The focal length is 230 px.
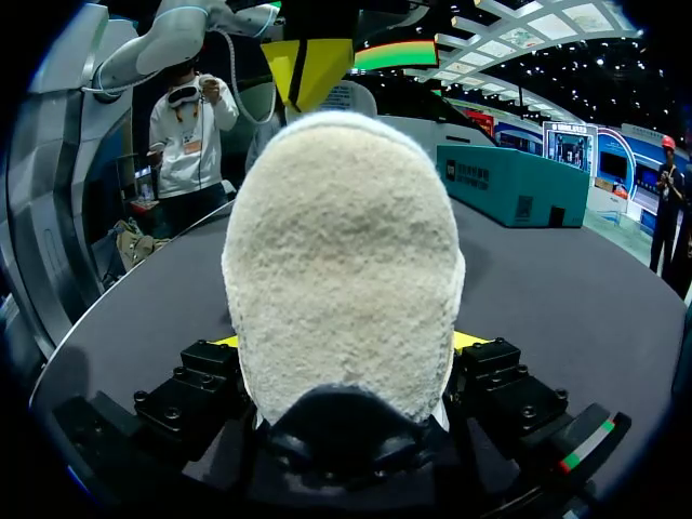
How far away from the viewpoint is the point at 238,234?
0.056 m

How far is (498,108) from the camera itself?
160.77 inches

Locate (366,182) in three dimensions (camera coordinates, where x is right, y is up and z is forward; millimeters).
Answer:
(3, 16, 52)

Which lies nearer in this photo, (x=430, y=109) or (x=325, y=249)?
(x=325, y=249)

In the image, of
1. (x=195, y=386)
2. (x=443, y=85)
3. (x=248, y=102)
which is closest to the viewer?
(x=195, y=386)

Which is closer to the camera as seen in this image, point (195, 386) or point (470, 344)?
point (195, 386)

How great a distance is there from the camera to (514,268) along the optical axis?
0.708ft

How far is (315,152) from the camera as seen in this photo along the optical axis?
0.051m

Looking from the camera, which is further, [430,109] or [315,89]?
[430,109]

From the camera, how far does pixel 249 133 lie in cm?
219.4

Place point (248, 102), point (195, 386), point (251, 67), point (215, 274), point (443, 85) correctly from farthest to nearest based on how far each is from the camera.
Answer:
point (443, 85)
point (251, 67)
point (248, 102)
point (215, 274)
point (195, 386)

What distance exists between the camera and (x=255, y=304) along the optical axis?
5.4 centimetres

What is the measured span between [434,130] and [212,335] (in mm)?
2801

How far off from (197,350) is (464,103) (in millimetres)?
5946

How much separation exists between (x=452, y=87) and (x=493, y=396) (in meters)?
5.970

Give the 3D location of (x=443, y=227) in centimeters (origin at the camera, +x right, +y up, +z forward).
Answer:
(2.4, 0.6, 5.6)

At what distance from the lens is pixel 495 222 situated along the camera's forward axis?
1.210ft

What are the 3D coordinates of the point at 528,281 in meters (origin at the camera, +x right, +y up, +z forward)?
(0.188, -0.035, 0.189)

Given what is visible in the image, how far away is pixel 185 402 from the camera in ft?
0.137

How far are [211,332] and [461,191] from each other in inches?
22.02

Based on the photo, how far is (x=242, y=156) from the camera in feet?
7.409

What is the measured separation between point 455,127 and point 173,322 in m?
2.993

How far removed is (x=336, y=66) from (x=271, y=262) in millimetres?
88
